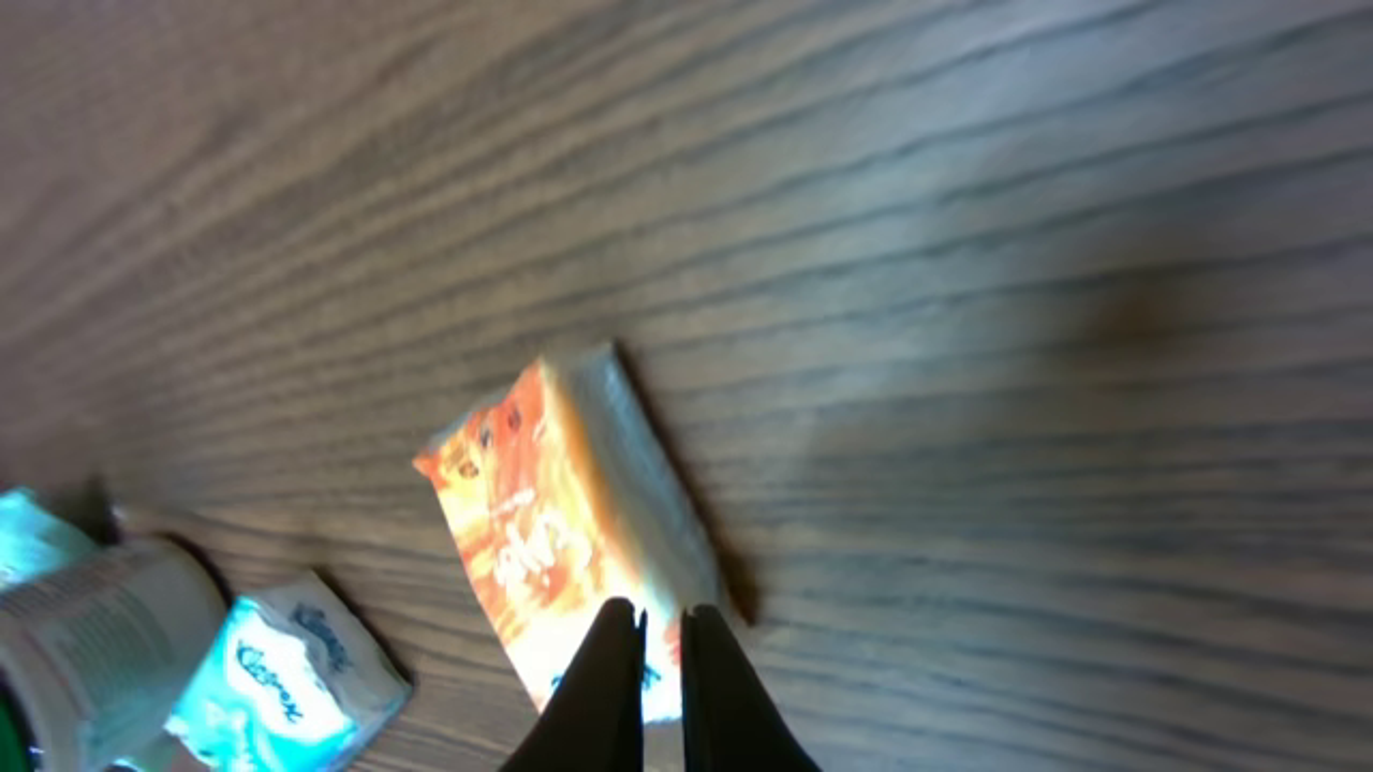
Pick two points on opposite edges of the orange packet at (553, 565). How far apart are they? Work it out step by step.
Real size ≈ 5.1 cm
Edges: (478, 602), (689, 500)
Apparent size = √((689 − 478)² + (602 − 500)²) = 234 px
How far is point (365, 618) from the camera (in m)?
0.22
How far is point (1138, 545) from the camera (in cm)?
12.0
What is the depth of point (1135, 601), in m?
0.12
